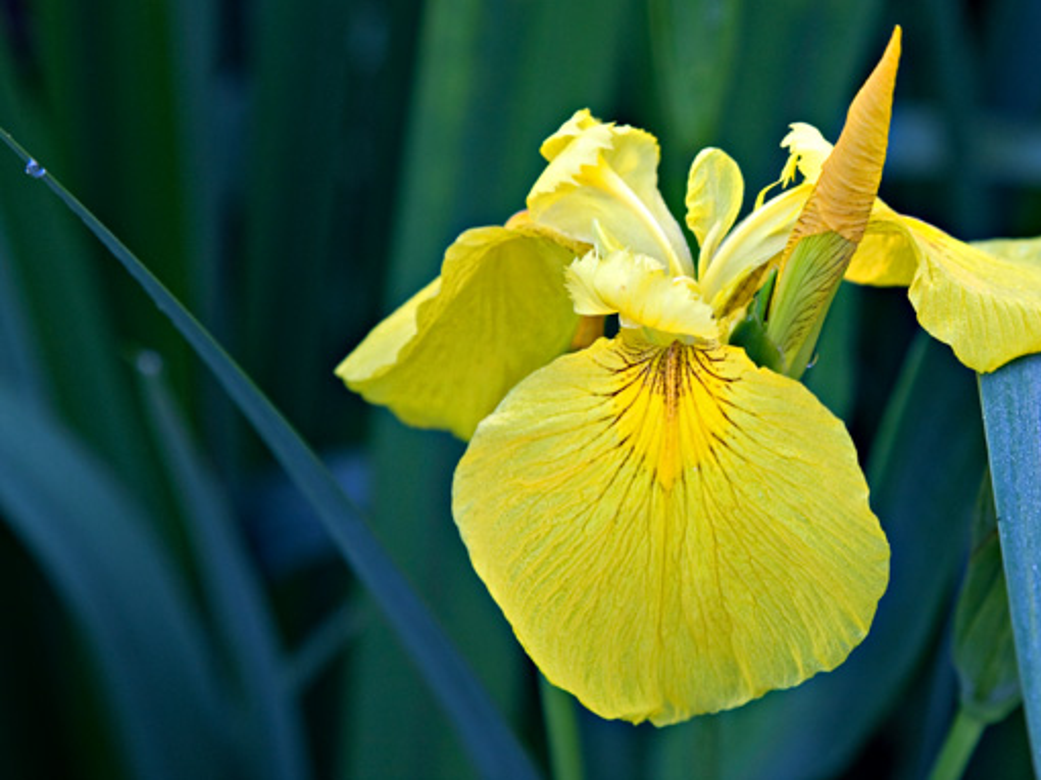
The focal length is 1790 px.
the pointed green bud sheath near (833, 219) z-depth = 199 millimeters
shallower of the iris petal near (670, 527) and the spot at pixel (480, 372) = the iris petal near (670, 527)
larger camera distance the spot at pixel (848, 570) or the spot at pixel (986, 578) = the spot at pixel (986, 578)
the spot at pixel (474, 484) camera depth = 194 millimeters
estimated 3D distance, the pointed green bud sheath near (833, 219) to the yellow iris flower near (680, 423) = 28 millimeters
